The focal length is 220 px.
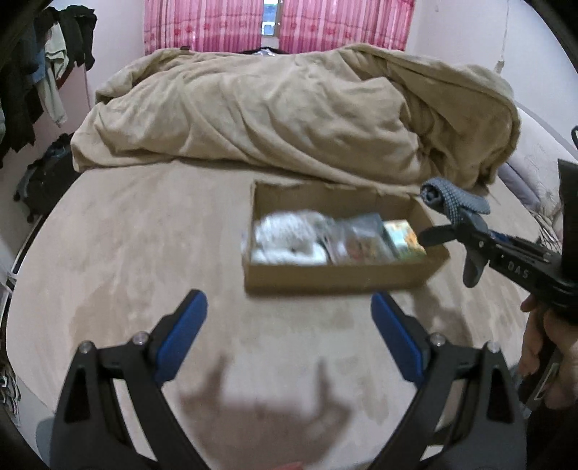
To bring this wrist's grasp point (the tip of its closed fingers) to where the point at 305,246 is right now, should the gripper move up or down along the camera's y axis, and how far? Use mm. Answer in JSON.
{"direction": "up", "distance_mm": 22}

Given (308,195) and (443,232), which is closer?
(443,232)

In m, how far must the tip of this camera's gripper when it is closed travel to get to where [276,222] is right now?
0.121

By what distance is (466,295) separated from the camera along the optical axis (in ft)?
0.882

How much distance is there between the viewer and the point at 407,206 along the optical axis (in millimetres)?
315

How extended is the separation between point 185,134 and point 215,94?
9.8 cm

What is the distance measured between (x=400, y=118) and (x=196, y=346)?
0.510 meters

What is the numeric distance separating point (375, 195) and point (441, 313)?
7.92 inches

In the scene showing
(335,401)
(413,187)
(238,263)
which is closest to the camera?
(335,401)

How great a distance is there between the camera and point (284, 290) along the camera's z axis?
25.1 centimetres

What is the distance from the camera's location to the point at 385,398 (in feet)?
0.580

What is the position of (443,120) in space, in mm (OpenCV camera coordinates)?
(345, -251, 352)

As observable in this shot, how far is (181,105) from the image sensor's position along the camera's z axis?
0.342 metres

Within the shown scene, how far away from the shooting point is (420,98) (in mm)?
360

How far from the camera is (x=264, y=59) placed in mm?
514

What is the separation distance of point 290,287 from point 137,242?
0.745ft

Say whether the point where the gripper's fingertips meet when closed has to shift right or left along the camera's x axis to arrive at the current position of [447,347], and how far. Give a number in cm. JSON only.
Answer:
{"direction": "right", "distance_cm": 6.3}

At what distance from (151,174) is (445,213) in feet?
1.611

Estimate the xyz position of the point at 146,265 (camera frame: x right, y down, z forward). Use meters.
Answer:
(-0.185, 0.041, 0.248)

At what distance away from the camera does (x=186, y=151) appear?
0.393 meters

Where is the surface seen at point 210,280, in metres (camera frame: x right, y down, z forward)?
(-0.091, 0.055, 0.250)

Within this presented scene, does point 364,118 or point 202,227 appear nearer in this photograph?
point 202,227

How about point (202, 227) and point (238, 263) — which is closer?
point (238, 263)

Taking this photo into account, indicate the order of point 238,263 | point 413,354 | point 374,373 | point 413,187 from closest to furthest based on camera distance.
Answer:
point 413,354 < point 374,373 < point 238,263 < point 413,187

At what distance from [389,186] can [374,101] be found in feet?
0.592

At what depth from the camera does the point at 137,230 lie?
0.931ft

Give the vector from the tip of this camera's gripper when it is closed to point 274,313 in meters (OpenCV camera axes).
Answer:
(-0.013, 0.052, 0.103)
